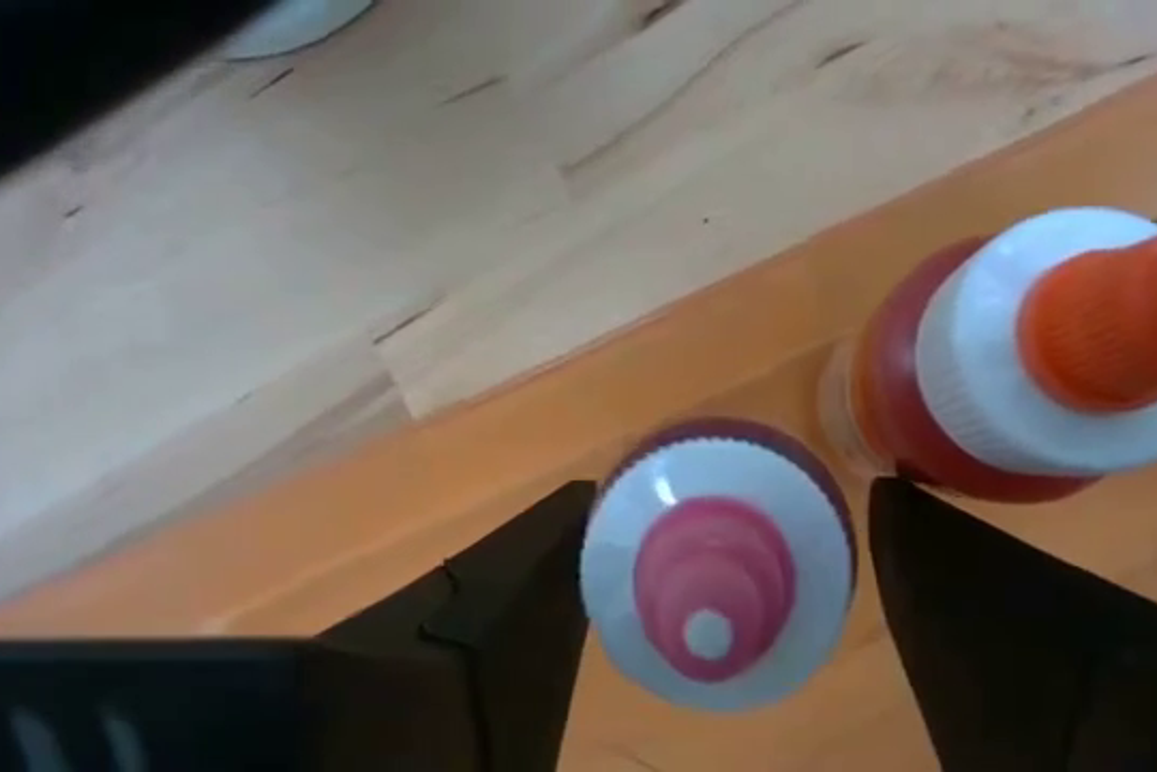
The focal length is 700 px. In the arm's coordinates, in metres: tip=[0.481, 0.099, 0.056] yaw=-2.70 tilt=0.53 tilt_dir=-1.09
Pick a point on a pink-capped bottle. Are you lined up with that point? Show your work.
Pink-capped bottle: at (716, 569)
Spot straight below the gripper: (739, 513)
Error right in the picture ≈ -0.005 m
Error up in the picture ≈ -0.005 m
Picture right, in the arm's axes = (cos(yaw), sin(yaw)) = (cos(-2.70), sin(-2.70)) = (-0.904, -0.427)
Picture up, in the arm's axes = (-sin(yaw), cos(yaw)) = (0.427, -0.904)
Move = error right × picture right + error up × picture up = -0.005 × (-0.904, -0.427) + (-0.005) × (0.427, -0.904) = (0.002, 0.007) m
Goal = tip + move = (0.481, 0.099) + (0.002, 0.007) = (0.483, 0.106) m
Length of the move = √(0.002² + 0.007²) = 0.007 m
Lined up (within 0.02 m)? 0.007 < 0.02, so yes
